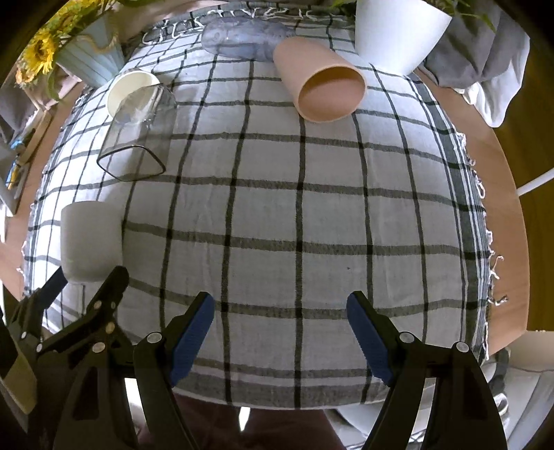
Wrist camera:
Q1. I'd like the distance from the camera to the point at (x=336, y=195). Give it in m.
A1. 0.174 metres

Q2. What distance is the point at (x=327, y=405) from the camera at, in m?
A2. 0.136 metres

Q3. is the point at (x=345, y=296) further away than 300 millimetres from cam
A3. no

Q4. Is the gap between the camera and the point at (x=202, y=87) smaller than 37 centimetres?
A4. yes

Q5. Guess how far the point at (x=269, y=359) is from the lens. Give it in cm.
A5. 14.6 centimetres

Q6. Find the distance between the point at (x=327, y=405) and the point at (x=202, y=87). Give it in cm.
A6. 36.6 centimetres

